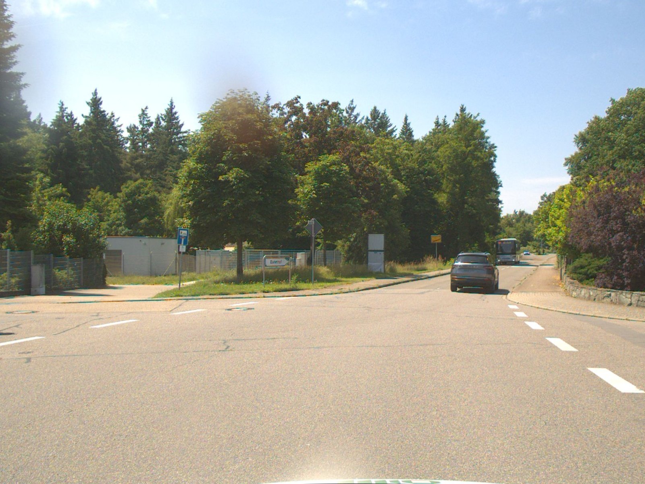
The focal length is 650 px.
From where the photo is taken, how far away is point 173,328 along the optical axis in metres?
12.8

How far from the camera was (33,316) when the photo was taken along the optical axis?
52.6 feet

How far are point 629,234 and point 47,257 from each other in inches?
907

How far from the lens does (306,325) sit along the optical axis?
13.0m

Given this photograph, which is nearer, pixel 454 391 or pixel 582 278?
pixel 454 391

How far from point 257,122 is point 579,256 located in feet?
55.9

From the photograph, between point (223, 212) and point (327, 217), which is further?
point (327, 217)

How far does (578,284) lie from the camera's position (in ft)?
71.2

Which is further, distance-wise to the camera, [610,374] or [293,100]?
[293,100]

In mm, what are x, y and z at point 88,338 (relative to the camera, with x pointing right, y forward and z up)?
(-4093, 11605, -1600)

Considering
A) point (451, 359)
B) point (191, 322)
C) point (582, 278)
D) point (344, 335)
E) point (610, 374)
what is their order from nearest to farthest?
point (610, 374) → point (451, 359) → point (344, 335) → point (191, 322) → point (582, 278)

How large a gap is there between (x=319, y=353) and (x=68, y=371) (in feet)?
10.9

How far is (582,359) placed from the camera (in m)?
8.90

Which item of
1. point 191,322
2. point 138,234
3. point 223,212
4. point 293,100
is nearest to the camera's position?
point 191,322

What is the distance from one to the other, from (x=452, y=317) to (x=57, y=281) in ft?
68.9

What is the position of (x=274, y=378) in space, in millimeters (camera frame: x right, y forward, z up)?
(-562, 7693, -1524)

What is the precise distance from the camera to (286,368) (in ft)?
27.5

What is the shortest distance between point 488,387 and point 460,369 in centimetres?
99

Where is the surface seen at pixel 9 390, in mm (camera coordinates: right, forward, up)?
(-3395, 7259, -1537)

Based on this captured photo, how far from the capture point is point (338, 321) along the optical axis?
533 inches

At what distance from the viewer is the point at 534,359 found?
893 centimetres

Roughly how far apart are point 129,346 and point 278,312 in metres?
6.03

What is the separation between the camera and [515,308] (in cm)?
1804
